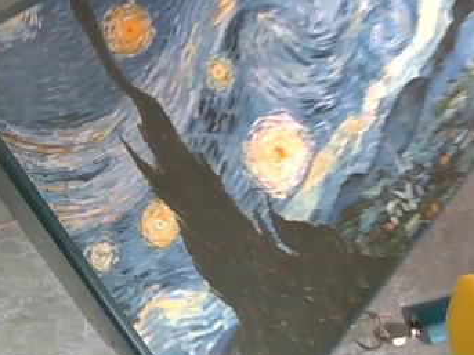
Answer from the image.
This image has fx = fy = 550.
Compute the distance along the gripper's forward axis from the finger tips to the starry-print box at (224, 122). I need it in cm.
5.6 centimeters forward.
